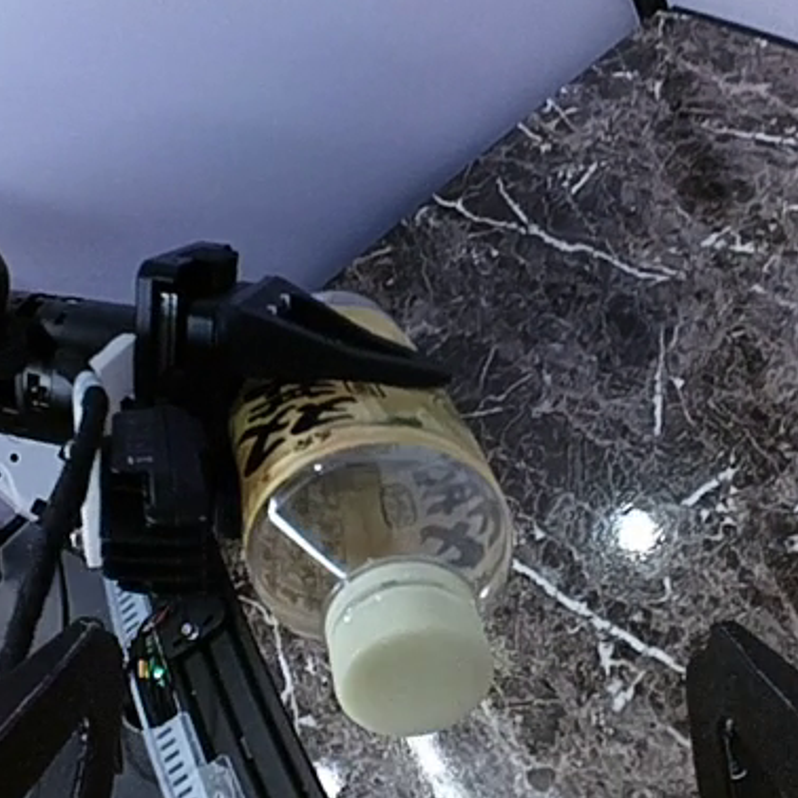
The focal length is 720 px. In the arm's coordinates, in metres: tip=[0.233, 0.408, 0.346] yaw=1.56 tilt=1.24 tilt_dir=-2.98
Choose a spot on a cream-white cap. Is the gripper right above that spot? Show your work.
Cream-white cap: pixel (410, 655)
Going straight down, the gripper lands at: (493, 708)
Error right in the picture ≈ -0.010 m
Error up in the picture ≈ 0.009 m
Picture right, in the arm's axes = (cos(yaw), sin(yaw)) = (cos(1.56), sin(1.56)) = (0.011, 1.000)
Picture up, in the arm's axes = (-sin(yaw), cos(yaw)) = (-1.000, 0.011)
Move = error right × picture right + error up × picture up = -0.010 × (0.011, 1.000) + 0.009 × (-1.000, 0.011) = (-0.009, -0.010) m
Target = tip + move = (0.233, 0.408) + (-0.009, -0.010) = (0.224, 0.398) m
Length of the move = √((-0.009)² + (-0.010)²) = 0.013 m
Lined up (within 0.02 m)? 0.013 < 0.02, so yes
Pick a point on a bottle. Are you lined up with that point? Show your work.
Bottle: pixel (376, 522)
Going straight down, the gripper lands at: (493, 708)
Error right in the picture ≈ -0.025 m
Error up in the picture ≈ 0.045 m
Picture right, in the arm's axes = (cos(yaw), sin(yaw)) = (cos(1.56), sin(1.56)) = (0.011, 1.000)
Picture up, in the arm's axes = (-sin(yaw), cos(yaw)) = (-1.000, 0.011)
Move = error right × picture right + error up × picture up = -0.025 × (0.011, 1.000) + 0.045 × (-1.000, 0.011) = (-0.045, -0.025) m
Target = tip + move = (0.233, 0.408) + (-0.045, -0.025) = (0.188, 0.383) m
Length of the move = √((-0.045)² + (-0.025)²) = 0.051 m
Lined up (within 0.02 m)? 0.051 ≥ 0.02, so no
